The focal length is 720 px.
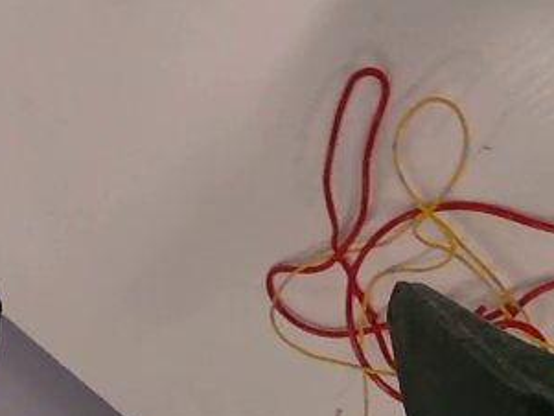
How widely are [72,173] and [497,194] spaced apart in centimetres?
16.9

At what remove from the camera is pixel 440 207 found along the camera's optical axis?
9.80 inches

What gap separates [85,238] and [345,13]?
0.16 metres

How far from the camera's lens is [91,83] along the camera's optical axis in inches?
10.69

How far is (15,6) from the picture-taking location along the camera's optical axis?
26.4 centimetres

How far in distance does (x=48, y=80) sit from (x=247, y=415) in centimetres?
18.2

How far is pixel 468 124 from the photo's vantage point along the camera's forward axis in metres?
0.23

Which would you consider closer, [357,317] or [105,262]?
[357,317]

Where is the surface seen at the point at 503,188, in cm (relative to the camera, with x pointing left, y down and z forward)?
(-7.2, -0.6, 23.7)

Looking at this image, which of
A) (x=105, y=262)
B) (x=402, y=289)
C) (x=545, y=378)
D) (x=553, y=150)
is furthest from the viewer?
(x=105, y=262)

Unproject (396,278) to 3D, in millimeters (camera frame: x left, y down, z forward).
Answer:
(-44, 26, 271)

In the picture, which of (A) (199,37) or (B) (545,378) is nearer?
(B) (545,378)

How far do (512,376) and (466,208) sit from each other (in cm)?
15.6

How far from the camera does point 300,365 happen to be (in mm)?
315

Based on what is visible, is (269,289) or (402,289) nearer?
(402,289)

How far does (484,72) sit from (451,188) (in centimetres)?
4.2

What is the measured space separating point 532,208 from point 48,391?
0.918 feet

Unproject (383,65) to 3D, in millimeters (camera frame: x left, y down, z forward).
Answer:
(-33, -45, 229)

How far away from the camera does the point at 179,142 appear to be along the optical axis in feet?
0.89

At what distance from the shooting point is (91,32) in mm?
259

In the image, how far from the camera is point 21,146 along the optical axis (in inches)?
11.93

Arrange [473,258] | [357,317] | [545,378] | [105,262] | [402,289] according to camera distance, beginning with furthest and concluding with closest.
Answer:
[105,262] > [357,317] > [473,258] > [402,289] > [545,378]

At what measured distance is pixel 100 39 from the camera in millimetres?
260
